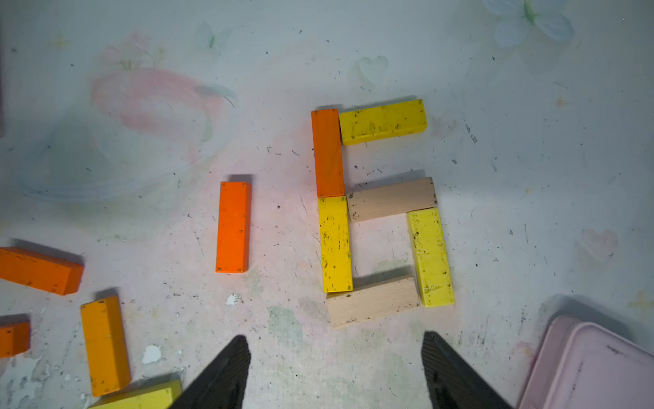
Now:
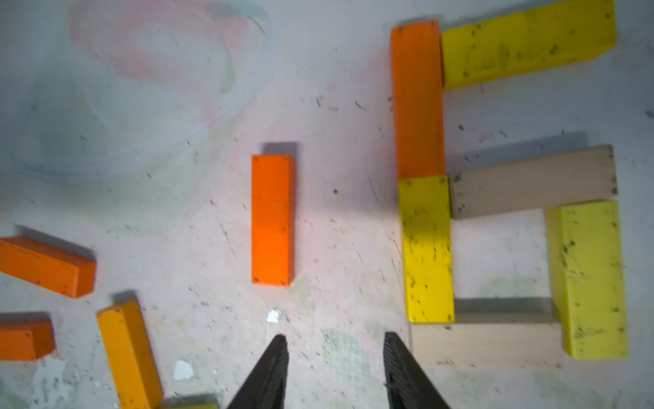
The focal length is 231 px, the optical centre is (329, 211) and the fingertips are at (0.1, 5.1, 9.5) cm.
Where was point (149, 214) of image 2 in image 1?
[136, 225]
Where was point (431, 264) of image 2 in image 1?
[337, 252]
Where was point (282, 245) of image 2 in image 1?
[239, 242]
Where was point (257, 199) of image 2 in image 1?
[223, 210]
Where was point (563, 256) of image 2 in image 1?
[414, 241]
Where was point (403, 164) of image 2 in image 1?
[319, 188]
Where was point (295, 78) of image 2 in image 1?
[253, 134]
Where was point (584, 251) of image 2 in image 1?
[423, 237]
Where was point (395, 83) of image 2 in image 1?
[314, 140]
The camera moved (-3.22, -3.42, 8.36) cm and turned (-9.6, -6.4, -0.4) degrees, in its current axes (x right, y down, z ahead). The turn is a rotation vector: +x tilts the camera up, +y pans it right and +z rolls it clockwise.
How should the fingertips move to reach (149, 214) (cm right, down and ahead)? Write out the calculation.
In image 1: (136, 225)
Lens distortion: small
Corrected for the turn = (136, 225) rotated by (9.6, 6.4, 0.4) degrees = (176, 185)
Disparity in y = 185 − 214 = -29 px
Pixels from centre = 185 − 211 = -26 px
Depth = (focal length × move down − pixels from centre × move ahead) ÷ disparity = (231 × (-3.42) − (-26) × 8.36) ÷ (-29) = (-790.02 − (-217.36)) ÷ (-29) = -572.66 ÷ (-29) = 19.7 cm
Right of the camera ≈ -15.5 cm
Down from the camera ≈ 0.2 cm
Offset = (right, down, depth) − fingertips = (-15.5, 0.2, 19.7) − (0.1, 5.1, 9.5) = (-15.6, -4.9, 10.2) cm
Would the fingertips close on that exact spot? no
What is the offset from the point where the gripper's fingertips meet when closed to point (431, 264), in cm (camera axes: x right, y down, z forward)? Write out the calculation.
In image 1: (337, 252)
Lens distortion: small
Corrected for the turn = (337, 252) rotated by (9.6, 6.4, 0.4) degrees = (363, 213)
Disparity in x = 363 − 431 = -68 px
Pixels from centre = 363 − 329 = 34 px
Depth = (focal length × move right − pixels from centre × move ahead) ÷ disparity = (231 × (-3.22) − 34 × 8.36) ÷ (-68) = (-743.82 − 284.24) ÷ (-68) = -1028.06 ÷ (-68) = 15.1 cm
Right of the camera ≈ 6.7 cm
Down from the camera ≈ 3.2 cm
Offset = (right, down, depth) − fingertips = (6.7, 3.2, 15.1) − (0.1, 5.1, 9.5) = (6.6, -1.9, 5.6) cm
Would the fingertips close on that exact spot? no
